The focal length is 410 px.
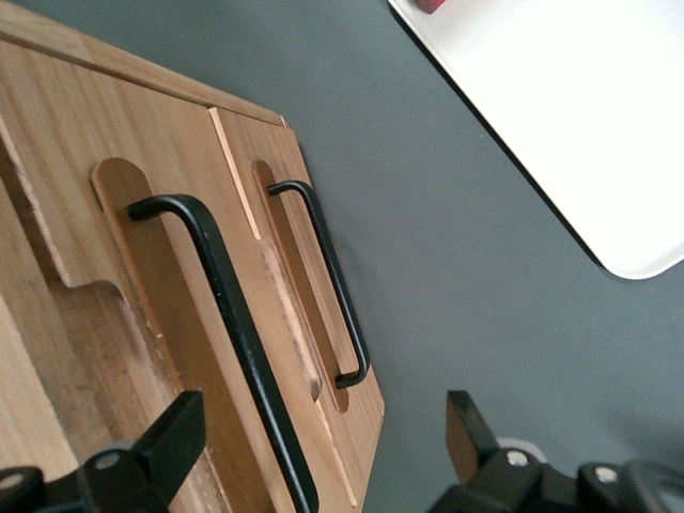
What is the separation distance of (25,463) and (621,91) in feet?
1.519

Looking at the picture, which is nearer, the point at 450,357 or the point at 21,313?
the point at 21,313

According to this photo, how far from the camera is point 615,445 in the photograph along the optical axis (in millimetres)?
425

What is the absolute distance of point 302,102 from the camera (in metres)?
0.424

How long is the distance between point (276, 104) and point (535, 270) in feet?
1.034

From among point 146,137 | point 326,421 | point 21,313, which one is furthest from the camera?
point 326,421

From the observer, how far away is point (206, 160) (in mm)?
253

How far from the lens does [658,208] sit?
1.213ft

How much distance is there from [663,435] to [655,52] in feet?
1.196

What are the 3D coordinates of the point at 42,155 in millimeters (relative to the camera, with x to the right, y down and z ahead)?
(-108, -36, 144)

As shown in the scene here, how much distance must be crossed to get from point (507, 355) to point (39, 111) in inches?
16.86

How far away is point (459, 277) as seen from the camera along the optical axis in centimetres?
42.6

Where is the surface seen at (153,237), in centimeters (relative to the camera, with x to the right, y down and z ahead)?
(-8.6, -0.8, 18.1)

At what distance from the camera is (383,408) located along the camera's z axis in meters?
0.449

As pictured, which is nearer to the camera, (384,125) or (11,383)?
(11,383)

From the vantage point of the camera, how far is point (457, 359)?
0.445 m

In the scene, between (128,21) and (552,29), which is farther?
(128,21)

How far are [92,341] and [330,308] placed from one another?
0.239 meters

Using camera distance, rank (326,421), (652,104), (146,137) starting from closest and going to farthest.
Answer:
(146,137), (326,421), (652,104)

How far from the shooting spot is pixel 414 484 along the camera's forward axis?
0.489 m

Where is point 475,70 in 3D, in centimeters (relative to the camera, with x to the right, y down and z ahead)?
(11.8, -17.3, 37.9)

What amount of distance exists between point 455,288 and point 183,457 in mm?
348

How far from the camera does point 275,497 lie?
0.203m
